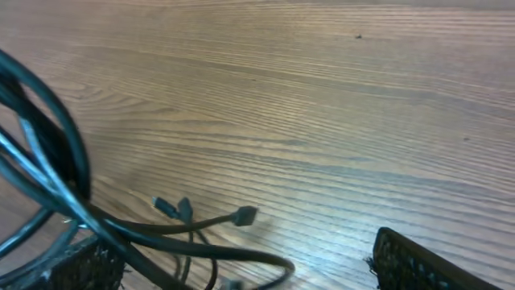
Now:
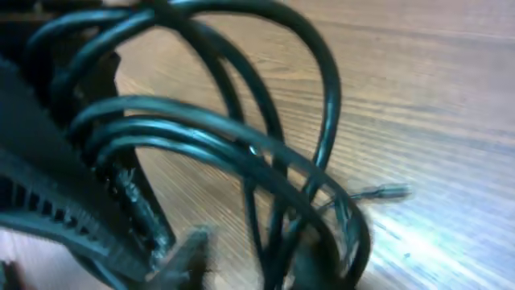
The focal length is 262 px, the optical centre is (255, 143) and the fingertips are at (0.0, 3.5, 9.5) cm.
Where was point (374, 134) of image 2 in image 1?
[256, 169]
